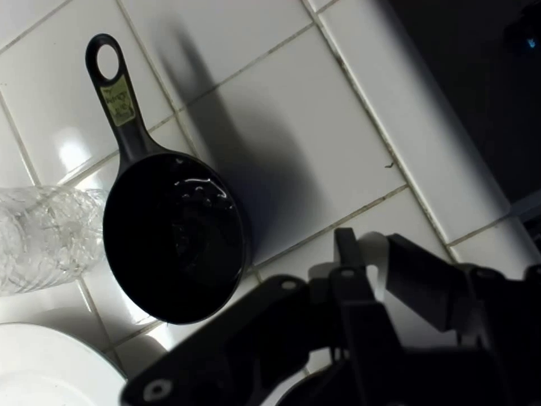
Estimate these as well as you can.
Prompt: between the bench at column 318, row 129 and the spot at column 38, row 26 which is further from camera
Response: spot at column 38, row 26

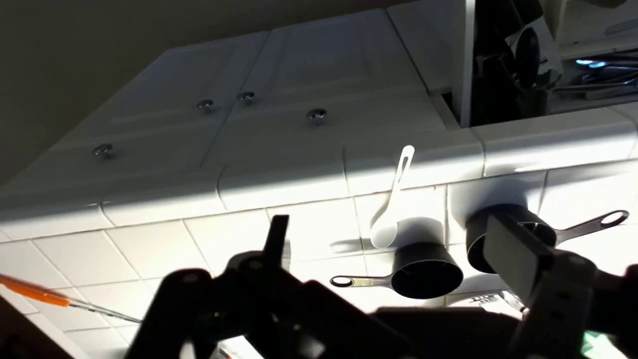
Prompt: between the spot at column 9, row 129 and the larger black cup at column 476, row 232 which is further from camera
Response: spot at column 9, row 129

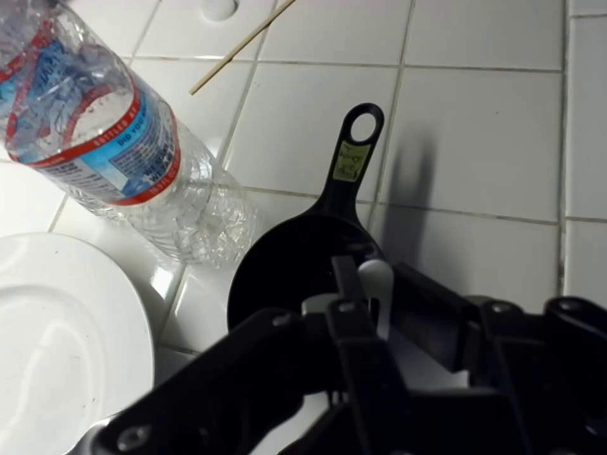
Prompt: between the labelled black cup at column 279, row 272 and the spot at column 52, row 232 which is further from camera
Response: spot at column 52, row 232

